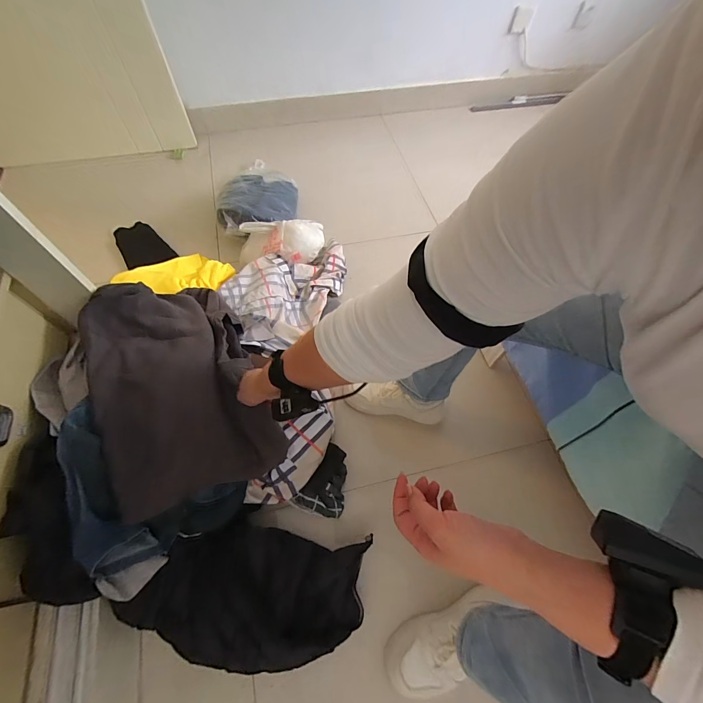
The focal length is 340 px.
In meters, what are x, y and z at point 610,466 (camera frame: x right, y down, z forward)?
(0.471, 0.210, 0.619)

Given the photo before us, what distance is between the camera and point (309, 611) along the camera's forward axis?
0.664 m

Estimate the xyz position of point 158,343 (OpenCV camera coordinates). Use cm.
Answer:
(-41.8, -1.8, 73.6)

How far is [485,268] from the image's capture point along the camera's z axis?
0.829 ft

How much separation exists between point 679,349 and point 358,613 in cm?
74.0

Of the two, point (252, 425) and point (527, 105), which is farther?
point (527, 105)

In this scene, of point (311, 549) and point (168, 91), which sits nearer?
point (311, 549)

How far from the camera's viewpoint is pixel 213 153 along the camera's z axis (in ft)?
5.118

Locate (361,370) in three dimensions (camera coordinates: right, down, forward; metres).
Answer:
(0.011, 0.022, 0.401)

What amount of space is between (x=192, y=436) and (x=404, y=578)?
0.548 m

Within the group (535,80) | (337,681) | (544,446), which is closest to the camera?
(544,446)

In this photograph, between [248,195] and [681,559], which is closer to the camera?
[681,559]

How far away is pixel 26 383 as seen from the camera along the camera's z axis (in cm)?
67.5

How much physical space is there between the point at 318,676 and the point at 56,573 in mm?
737

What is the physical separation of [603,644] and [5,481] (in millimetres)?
857

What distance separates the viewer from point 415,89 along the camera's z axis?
154.5 centimetres

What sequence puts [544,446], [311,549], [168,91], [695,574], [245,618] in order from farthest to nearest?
[168,91] > [544,446] > [311,549] > [245,618] > [695,574]

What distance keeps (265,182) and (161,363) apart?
0.856 metres

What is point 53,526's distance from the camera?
0.589 metres

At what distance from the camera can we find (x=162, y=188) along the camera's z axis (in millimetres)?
1524

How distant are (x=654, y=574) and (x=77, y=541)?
0.737 m

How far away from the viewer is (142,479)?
23.75 inches

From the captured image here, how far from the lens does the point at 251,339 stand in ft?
2.705
